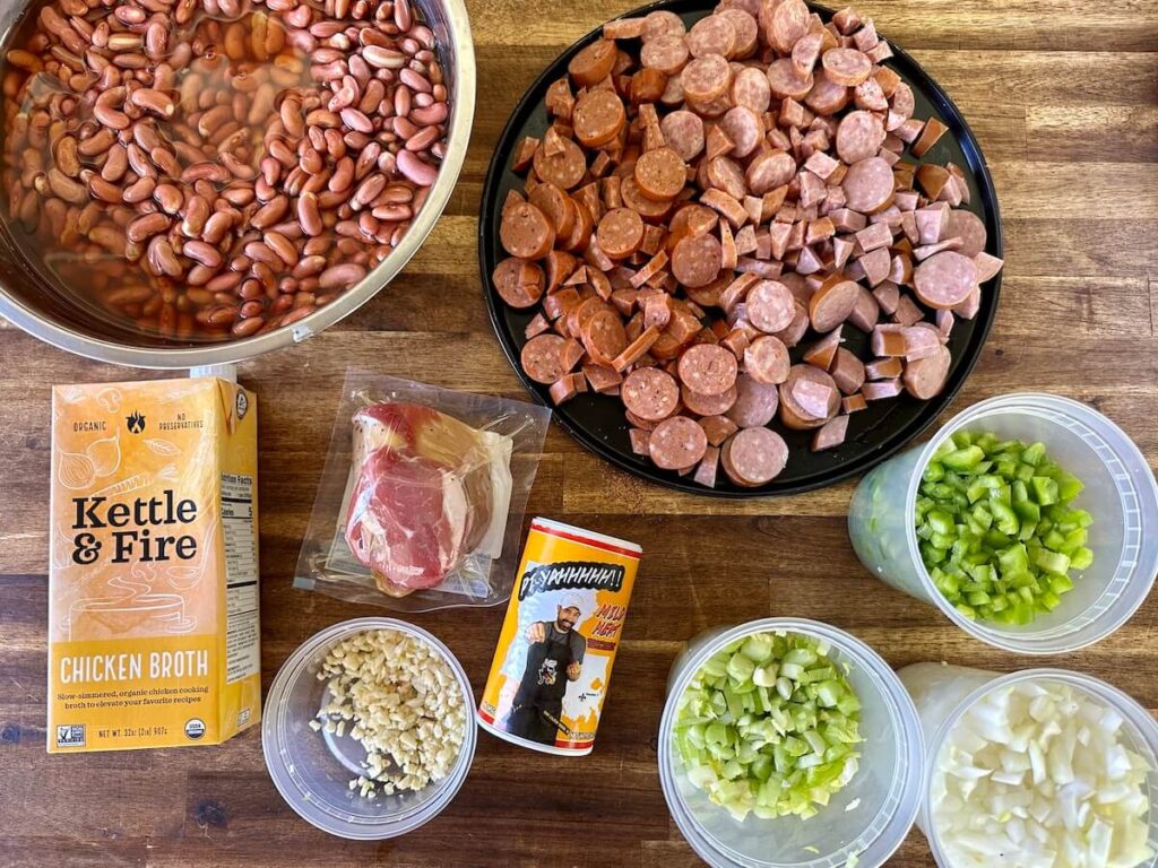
- gripper opening for the minced garlic (meters): 0.09
- longest extent of the chicken broth carton at (x=152, y=565) (meters): 0.19
- breadth of the clear plastic container at (x=338, y=757) (meters): 0.12
- Distance (the chicken broth carton at (x=152, y=565), the minced garlic at (x=394, y=710)) (meters): 0.15
- true width of the plastic wrapped meat (meters): 0.08
- the chicken broth carton at (x=152, y=565) width across (meters): 0.11
- the vacuum sealed meat package width across (meters): 0.13
